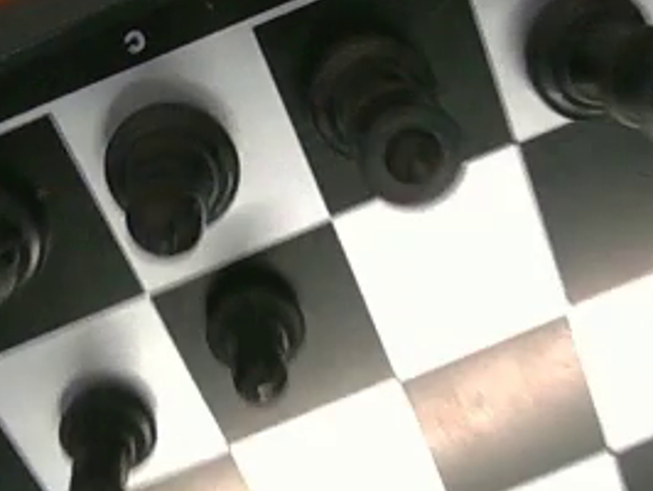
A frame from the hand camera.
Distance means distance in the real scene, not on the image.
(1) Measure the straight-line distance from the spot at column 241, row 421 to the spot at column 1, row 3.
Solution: around 3.0 inches
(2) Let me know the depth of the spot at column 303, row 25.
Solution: around 5.6 inches
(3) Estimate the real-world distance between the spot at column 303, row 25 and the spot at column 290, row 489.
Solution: around 3.1 inches
